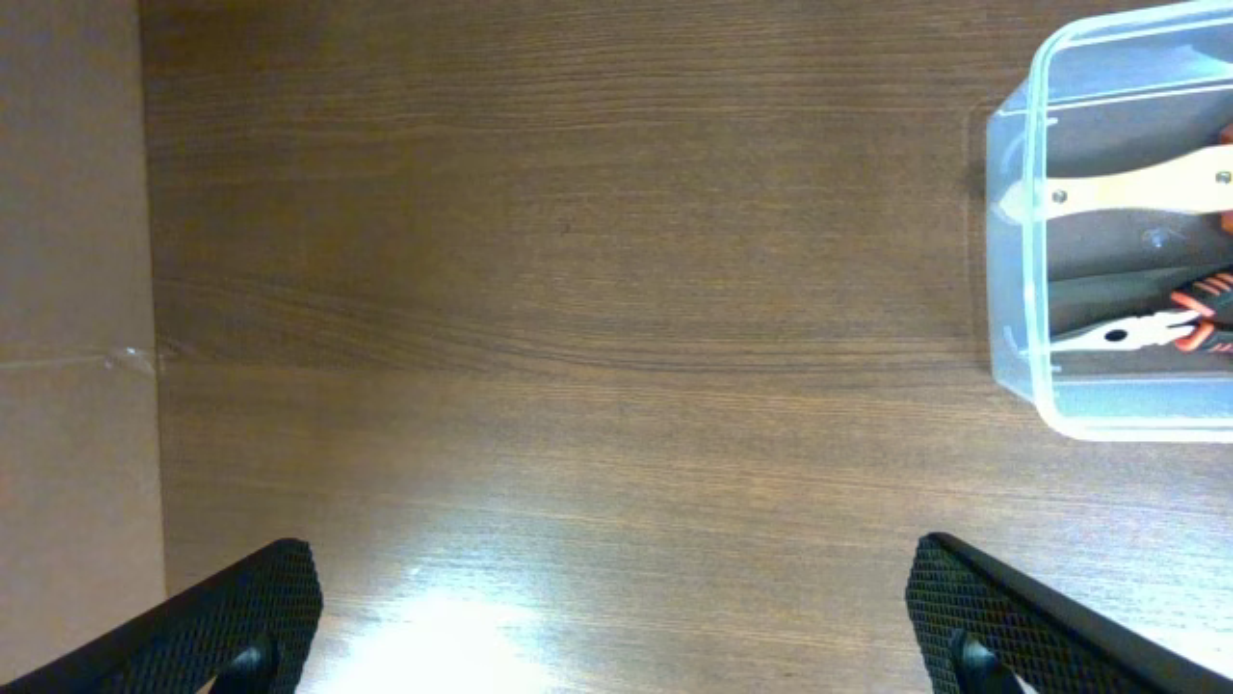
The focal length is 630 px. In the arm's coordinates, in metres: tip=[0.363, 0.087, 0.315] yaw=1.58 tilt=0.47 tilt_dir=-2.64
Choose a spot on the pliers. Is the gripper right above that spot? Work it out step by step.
Pliers: at (1183, 326)
Going straight down, the gripper lands at: (733, 378)
Offset right in the picture ≈ 0.243 m
Offset up in the picture ≈ 0.037 m
Picture right, in the arm's axes = (cos(yaw), sin(yaw)) = (cos(1.58), sin(1.58)) = (-0.009, 1.000)
Picture up, in the arm's axes = (-sin(yaw), cos(yaw)) = (-1.000, -0.009)
Move = offset right × picture right + offset up × picture up = 0.243 × (-0.009, 1.000) + 0.037 × (-1.000, -0.009) = (-0.039, 0.243) m
New position = tip + move = (0.363, 0.087) + (-0.039, 0.243) = (0.324, 0.330) m
Distance to move = √((-0.039)² + 0.243²) = 0.246 m
Lined up (within 0.02 m)? 0.246 ≥ 0.02, so no
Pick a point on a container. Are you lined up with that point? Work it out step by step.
Container: at (1120, 105)
Going straight down, the gripper lands at: (733, 378)
Offset right in the picture ≈ 0.213 m
Offset up in the picture ≈ 0.161 m
Picture right, in the arm's axes = (cos(yaw), sin(yaw)) = (cos(1.58), sin(1.58)) = (-0.009, 1.000)
Picture up, in the arm's axes = (-sin(yaw), cos(yaw)) = (-1.000, -0.009)
Move = offset right × picture right + offset up × picture up = 0.213 × (-0.009, 1.000) + 0.161 × (-1.000, -0.009) = (-0.163, 0.212) m
New position = tip + move = (0.363, 0.087) + (-0.163, 0.212) = (0.200, 0.299) m
Distance to move = √((-0.163)² + 0.212²) = 0.267 m
Lined up (within 0.02 m)? 0.267 ≥ 0.02, so no
